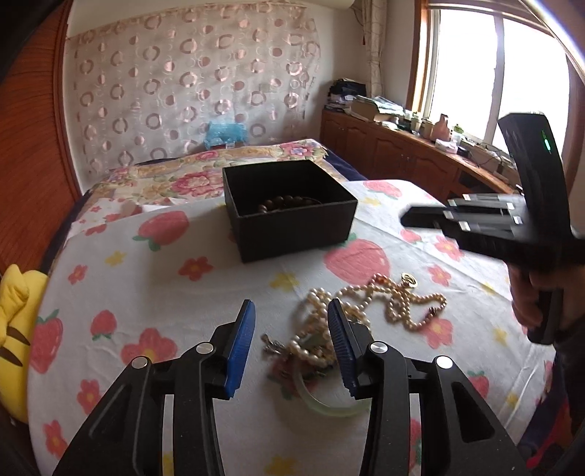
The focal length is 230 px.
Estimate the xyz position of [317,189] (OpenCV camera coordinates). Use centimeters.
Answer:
(3.6, -8.2, 30.5)

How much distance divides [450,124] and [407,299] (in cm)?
166.4

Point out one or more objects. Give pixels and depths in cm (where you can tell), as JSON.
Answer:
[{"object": "pearl necklace", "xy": [399, 304]}, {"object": "wooden cabinet", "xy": [402, 153], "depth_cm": 133.2}, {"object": "floral quilt", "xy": [205, 171], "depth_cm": 108.0}, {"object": "pale green bangle", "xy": [329, 402]}, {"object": "yellow plush toy", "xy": [14, 330]}, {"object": "gold pendant", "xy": [410, 281], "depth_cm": 22.3}]

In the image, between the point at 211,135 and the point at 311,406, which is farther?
the point at 211,135

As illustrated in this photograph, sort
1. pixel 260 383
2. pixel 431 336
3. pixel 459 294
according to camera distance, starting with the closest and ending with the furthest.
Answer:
pixel 260 383, pixel 431 336, pixel 459 294

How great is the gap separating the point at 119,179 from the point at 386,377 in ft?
4.53

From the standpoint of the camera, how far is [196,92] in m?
1.44

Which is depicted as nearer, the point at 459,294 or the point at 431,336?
the point at 431,336

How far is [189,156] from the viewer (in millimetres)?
1204

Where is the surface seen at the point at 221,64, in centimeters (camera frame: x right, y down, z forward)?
(-59.7, -156.4, 135.8)

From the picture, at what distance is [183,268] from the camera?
0.22 metres

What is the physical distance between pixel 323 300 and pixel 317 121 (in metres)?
2.30

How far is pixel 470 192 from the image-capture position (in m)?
0.95

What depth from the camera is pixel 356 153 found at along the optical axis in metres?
1.77

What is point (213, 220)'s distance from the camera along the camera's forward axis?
0.924 ft

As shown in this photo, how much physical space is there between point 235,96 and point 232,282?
2030 mm

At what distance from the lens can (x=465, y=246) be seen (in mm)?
119

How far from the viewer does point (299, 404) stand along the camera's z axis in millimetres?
130
